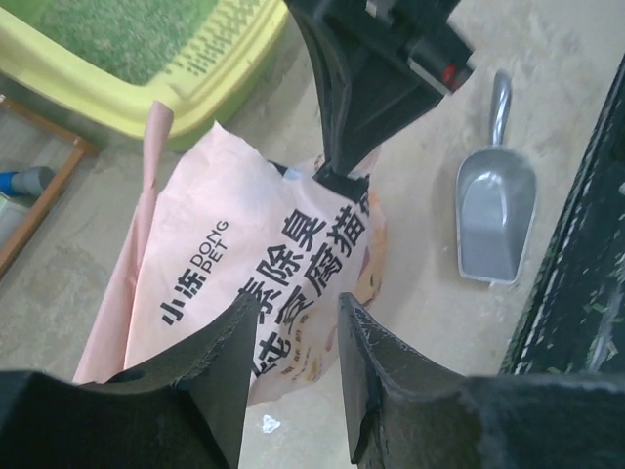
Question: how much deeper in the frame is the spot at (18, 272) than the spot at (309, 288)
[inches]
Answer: ~7.4 inches

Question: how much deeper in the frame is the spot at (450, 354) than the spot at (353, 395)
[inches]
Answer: ~11.2 inches

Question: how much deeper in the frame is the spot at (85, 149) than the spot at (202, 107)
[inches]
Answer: ~2.3 inches

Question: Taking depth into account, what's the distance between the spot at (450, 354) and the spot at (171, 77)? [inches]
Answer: ~15.1 inches

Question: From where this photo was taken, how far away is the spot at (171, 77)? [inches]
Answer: ~14.1 inches

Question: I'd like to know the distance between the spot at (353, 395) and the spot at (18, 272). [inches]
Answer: ~18.5 inches

